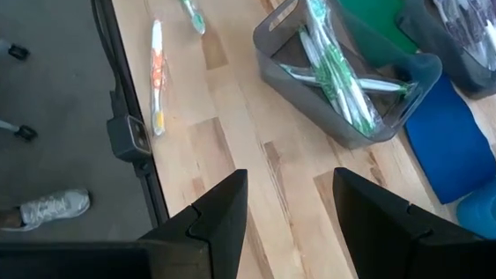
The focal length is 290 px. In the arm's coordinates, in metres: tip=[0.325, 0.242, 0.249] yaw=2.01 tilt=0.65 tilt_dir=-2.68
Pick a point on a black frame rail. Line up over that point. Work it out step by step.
Black frame rail: at (154, 193)
Where the gripper would land: (280, 203)
Offset right in the picture ≈ -0.157 m
Offset up in the picture ≈ 0.011 m
Picture right, in the arm's axes = (cos(yaw), sin(yaw)) = (cos(2.01), sin(2.01)) = (-0.425, 0.905)
Picture up, in the arm's axes = (-sin(yaw), cos(yaw)) = (-0.905, -0.425)
Move = offset right · picture right + offset up · picture up = -0.157 · (-0.425, 0.905) + 0.011 · (-0.905, -0.425) = (0.057, -0.147) m
Target = tip + move = (0.325, 0.242) + (0.057, -0.147) = (0.382, 0.095) m
Length of the move = √(0.057² + (-0.147)²) = 0.158 m
Lined up already (within 0.02 m)? 0.158 ≥ 0.02, so no
